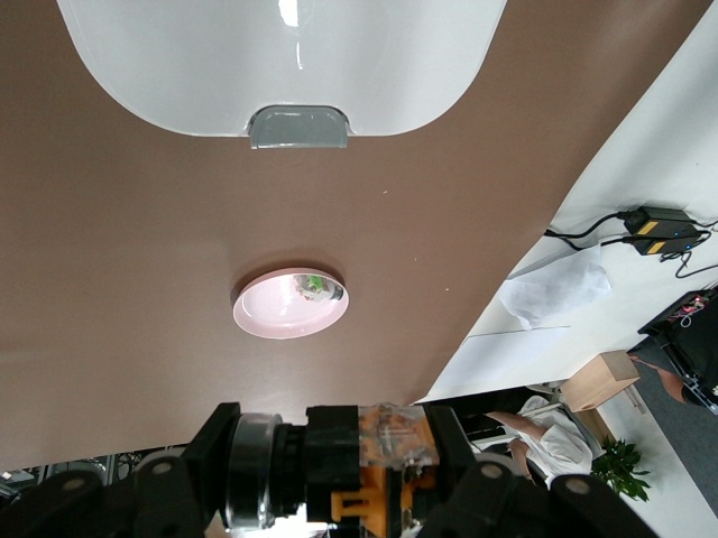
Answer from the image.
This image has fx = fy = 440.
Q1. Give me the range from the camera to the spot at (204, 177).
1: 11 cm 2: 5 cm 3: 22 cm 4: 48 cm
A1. 4

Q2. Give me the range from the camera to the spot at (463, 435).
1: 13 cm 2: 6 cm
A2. 1

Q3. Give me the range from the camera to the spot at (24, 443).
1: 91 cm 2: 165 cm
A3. 1

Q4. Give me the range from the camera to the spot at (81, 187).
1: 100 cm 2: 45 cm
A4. 2

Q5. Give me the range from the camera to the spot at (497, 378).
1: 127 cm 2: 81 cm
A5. 1

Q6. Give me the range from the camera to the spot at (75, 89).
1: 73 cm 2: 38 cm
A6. 2

